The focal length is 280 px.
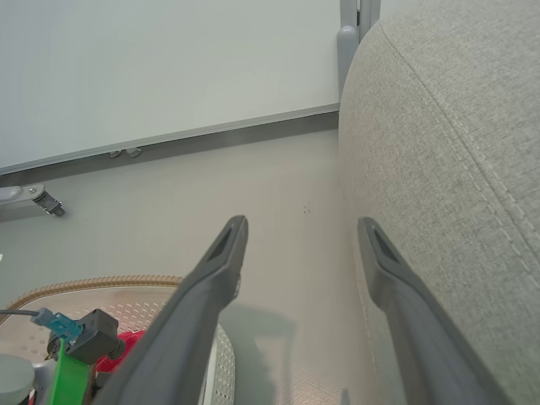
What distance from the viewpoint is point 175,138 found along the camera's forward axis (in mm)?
704

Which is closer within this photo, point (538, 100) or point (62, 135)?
point (538, 100)

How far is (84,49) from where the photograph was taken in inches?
21.61

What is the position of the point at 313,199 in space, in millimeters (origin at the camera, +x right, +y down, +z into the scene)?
(88, -6, 554)

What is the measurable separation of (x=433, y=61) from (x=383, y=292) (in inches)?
6.90

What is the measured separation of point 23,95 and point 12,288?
1.339 ft

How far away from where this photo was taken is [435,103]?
0.517ft

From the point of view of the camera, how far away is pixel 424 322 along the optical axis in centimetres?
6.3

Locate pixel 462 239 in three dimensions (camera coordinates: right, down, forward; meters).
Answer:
(0.086, 0.017, 0.116)

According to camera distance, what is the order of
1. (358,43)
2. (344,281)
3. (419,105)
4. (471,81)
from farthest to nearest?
1. (358,43)
2. (344,281)
3. (419,105)
4. (471,81)

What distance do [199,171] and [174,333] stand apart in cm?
65.2

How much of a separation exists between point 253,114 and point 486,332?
63.1 centimetres

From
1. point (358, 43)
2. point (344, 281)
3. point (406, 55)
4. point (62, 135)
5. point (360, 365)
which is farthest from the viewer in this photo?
point (62, 135)

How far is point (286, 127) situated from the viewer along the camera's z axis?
0.739 metres

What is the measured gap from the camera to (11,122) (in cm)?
65.9

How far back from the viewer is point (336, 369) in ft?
1.170

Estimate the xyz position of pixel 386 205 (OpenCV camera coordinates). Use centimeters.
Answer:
(7.7, 0.2, 17.5)

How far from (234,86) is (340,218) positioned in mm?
366

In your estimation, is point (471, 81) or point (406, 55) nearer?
point (471, 81)

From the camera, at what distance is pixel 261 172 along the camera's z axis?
64.1 cm

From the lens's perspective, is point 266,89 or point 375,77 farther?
point 266,89

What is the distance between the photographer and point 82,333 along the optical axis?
237 mm

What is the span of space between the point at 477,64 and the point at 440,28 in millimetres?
65
